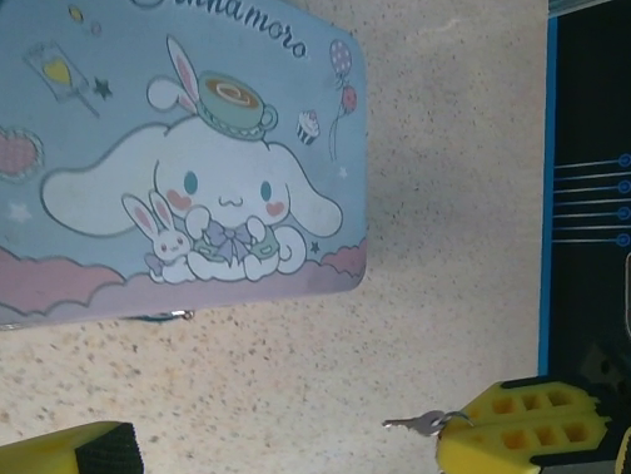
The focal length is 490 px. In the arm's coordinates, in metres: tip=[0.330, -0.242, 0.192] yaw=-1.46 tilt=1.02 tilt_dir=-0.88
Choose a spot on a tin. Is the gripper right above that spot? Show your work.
Tin: pixel (157, 158)
Going straight down, the gripper lands at: (31, 352)
Gap right in the picture ~ 0.013 m
Gap up in the picture ~ 0.072 m
Picture right, in the arm's axes = (cos(yaw), sin(yaw)) = (cos(-1.46), sin(-1.46)) = (0.111, -0.994)
Picture up, in the arm's axes = (-sin(yaw), cos(yaw)) = (0.994, 0.111)
Move = gap right * picture right + gap up * picture up = 0.013 * (0.111, -0.994) + 0.072 * (0.994, 0.111) = (0.073, -0.005) m
Target = tip + move = (0.330, -0.242) + (0.073, -0.005) = (0.403, -0.247) m
Length of the move = sqrt(0.073**2 + (-0.005)**2) = 0.073 m
Lined up (within 0.02 m)? 0.073 >= 0.02, so no
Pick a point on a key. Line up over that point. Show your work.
Key: pixel (420, 423)
Going straight down, the gripper lands at: (31, 352)
Gap right in the picture ~ 0.103 m
Gap up in the picture ~ -0.030 m
Picture right, in the arm's axes = (cos(yaw), sin(yaw)) = (cos(-1.46), sin(-1.46)) = (0.111, -0.994)
Picture up, in the arm's axes = (-sin(yaw), cos(yaw)) = (0.994, 0.111)
Move = gap right * picture right + gap up * picture up = 0.103 * (0.111, -0.994) + (-0.030) * (0.994, 0.111) = (-0.018, -0.106) m
Target = tip + move = (0.330, -0.242) + (-0.018, -0.106) = (0.312, -0.348) m
Length of the move = sqrt((-0.018)**2 + (-0.106)**2) = 0.108 m
Lined up before the move (within 0.02 m)? 0.108 >= 0.02, so no
